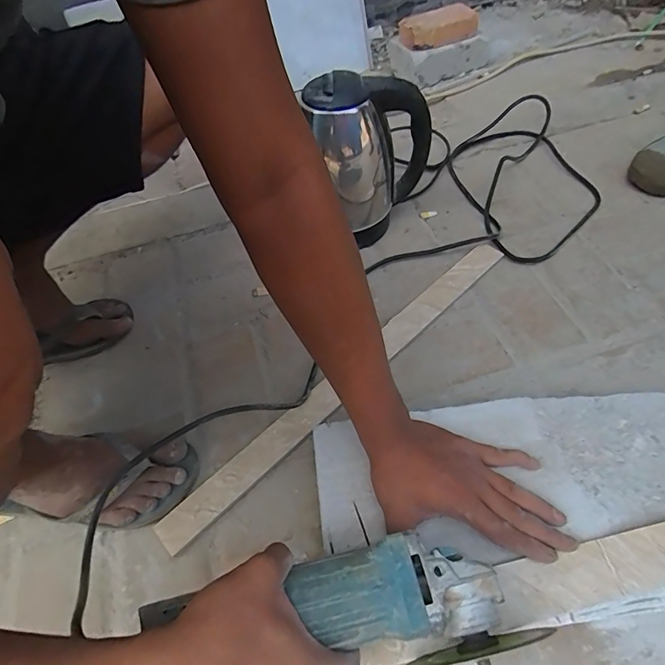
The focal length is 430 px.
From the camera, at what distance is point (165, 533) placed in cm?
46.5

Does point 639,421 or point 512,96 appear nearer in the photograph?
point 639,421

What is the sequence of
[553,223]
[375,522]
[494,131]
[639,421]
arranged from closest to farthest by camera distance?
[375,522], [639,421], [553,223], [494,131]

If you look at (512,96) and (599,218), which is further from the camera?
(512,96)

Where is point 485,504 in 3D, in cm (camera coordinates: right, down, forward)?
(13.3, 15.0, 37.3)

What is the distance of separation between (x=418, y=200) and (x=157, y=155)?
440 mm

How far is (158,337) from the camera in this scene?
24.74 inches

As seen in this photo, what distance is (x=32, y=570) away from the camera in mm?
466

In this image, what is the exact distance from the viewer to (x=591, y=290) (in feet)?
2.049

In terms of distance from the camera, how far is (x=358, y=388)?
35.0cm

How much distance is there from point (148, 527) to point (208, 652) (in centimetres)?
28.4

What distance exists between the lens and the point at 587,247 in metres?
0.694

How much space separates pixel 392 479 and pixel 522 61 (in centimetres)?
116.0

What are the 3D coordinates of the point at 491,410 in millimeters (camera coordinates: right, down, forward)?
(168, 82, 451)

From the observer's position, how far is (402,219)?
29.38 inches

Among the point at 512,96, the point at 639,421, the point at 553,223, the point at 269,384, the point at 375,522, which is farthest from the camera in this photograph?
the point at 512,96

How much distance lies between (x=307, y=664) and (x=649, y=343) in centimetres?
55.7

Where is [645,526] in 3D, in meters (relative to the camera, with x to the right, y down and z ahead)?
(0.270, 0.167, 0.369)

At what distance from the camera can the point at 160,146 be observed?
0.587 meters

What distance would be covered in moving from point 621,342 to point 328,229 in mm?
479

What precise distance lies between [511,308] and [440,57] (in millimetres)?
709

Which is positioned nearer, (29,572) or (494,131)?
(29,572)

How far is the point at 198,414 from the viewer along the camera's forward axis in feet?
1.817
